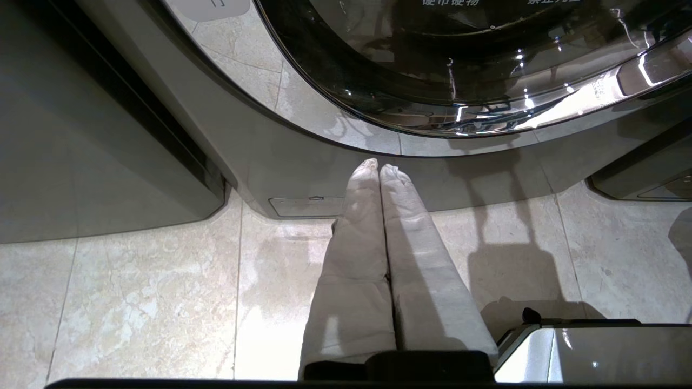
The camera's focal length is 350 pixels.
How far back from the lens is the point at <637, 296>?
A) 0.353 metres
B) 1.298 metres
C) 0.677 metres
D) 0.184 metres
C
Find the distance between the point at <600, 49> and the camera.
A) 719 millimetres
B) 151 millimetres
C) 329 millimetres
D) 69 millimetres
C
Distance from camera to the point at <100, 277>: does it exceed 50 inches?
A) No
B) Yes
A
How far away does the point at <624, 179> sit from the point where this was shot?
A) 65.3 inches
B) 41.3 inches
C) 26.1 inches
C
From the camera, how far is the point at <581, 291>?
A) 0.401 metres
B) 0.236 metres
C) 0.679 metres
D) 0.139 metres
C
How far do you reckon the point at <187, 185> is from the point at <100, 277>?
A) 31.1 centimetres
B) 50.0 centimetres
A
